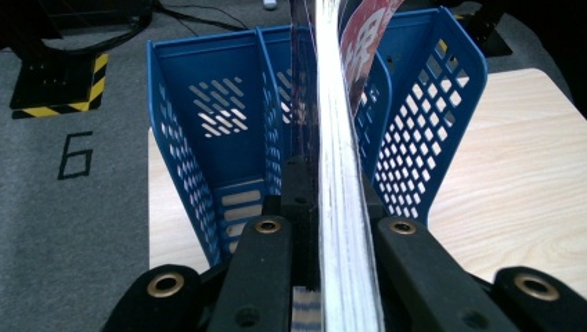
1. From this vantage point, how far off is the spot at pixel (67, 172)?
roughly 44.3 inches
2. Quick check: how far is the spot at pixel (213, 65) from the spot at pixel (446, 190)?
roughly 16.2 inches
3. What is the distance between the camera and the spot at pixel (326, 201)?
roughly 2.7 inches
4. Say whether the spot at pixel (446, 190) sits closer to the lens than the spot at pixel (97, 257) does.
yes
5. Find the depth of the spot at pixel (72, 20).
roughly 56.4 inches
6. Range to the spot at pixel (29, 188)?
roughly 42.7 inches
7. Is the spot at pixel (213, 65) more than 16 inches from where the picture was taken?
no
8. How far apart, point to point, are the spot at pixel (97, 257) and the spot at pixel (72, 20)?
roughly 46.5 inches
